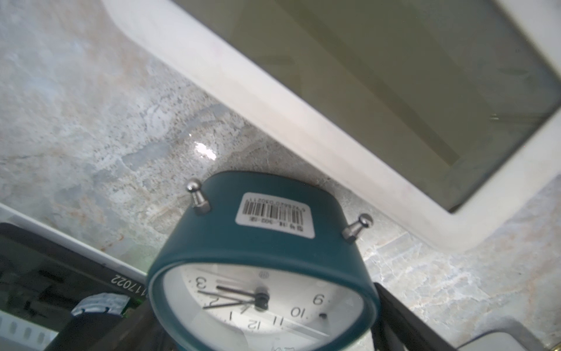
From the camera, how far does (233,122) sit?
0.102 m

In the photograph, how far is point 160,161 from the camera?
0.110m

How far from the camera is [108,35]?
0.088 meters

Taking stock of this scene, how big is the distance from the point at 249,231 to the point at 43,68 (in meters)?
0.123

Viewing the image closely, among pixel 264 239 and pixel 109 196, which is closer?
pixel 264 239

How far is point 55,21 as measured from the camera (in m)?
0.086

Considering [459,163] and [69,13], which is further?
[69,13]

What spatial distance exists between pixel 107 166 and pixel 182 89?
0.202 feet

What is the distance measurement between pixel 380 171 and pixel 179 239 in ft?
0.227

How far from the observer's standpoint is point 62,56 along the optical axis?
91 mm

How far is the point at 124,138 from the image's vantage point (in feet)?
0.344

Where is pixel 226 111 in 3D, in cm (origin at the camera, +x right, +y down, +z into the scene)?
(-2.6, -3.2, 10.0)

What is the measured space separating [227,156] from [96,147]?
0.070 meters

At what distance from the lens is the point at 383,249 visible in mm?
131

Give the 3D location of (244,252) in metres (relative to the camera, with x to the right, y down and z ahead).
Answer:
(-0.010, 0.022, 0.061)

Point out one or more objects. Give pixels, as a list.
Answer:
- large white digital clock (394, 91)

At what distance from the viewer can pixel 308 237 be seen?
0.239 ft

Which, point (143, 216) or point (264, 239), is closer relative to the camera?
point (264, 239)
